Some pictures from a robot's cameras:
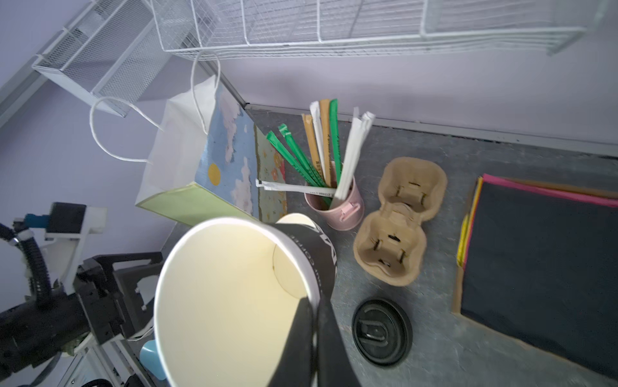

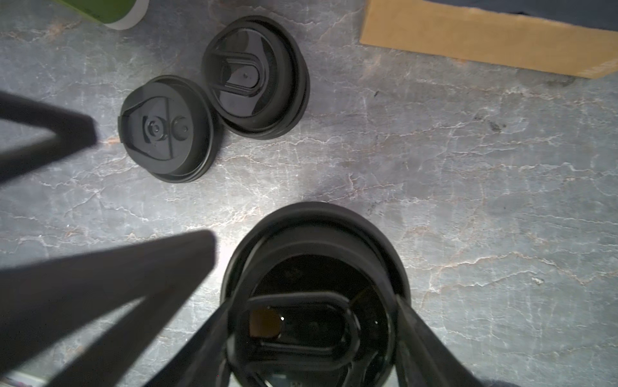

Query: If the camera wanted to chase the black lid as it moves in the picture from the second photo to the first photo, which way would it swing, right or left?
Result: right
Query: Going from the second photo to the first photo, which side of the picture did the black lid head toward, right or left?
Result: right
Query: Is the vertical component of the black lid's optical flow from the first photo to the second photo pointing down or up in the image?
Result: up
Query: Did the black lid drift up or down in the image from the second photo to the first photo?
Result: down
